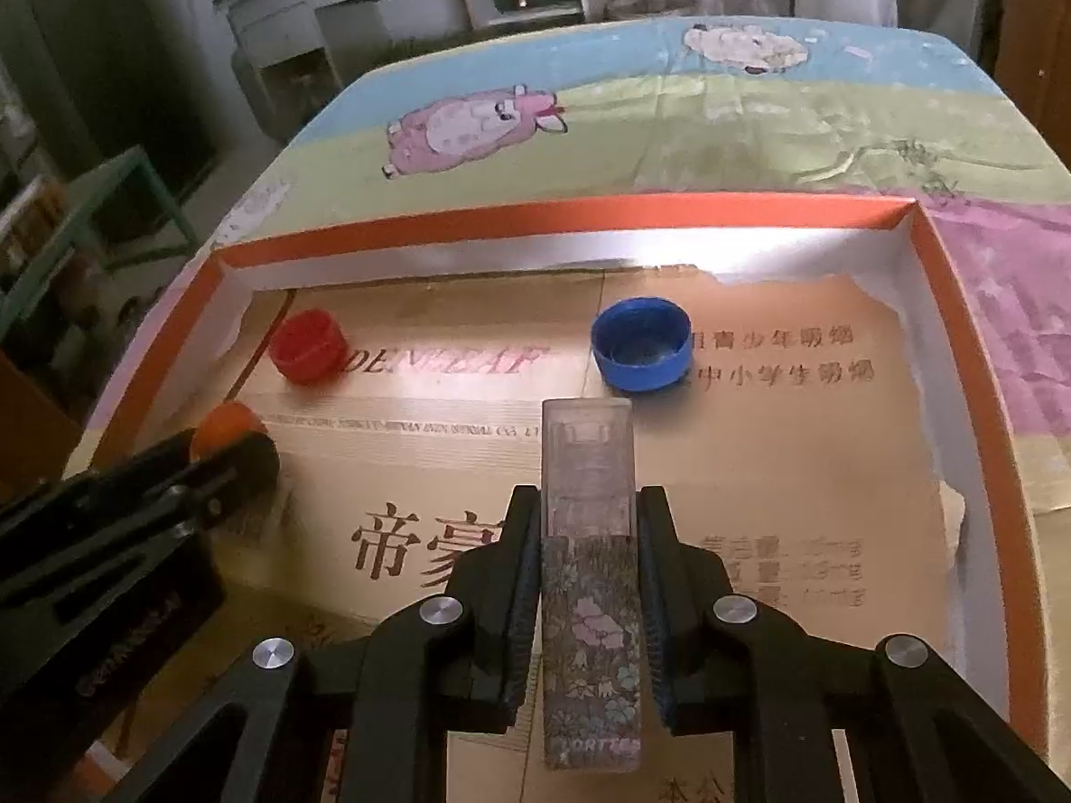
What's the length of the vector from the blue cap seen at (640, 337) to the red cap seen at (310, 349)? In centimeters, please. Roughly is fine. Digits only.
12
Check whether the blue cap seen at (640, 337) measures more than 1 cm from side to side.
Yes.
